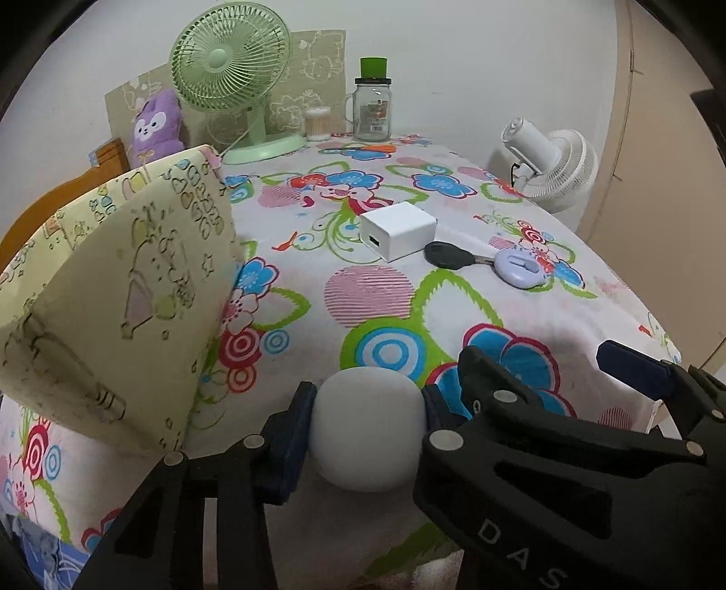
Should someone behind the camera, looking the same way, grab the purple plush with their right or left hand if they want to reach across their body?
A. left
B. right

B. right

If the gripper always grabs whichever remaining object is closest to the camera, would it grab the white charger earlier than the purple plush?
A. yes
B. no

A. yes

To bring the white charger toward the purple plush, should the gripper drag it leftward in the image?
A. yes
B. no

A. yes

If pixel size alone were used to judge real size, would that method underestimate or overestimate the purple plush relative to the white charger?
A. overestimate
B. underestimate

B. underestimate

If the photo is trimmed a little at a time from the top, which of the white charger or the purple plush gets cut off first?
A. the purple plush
B. the white charger

A. the purple plush

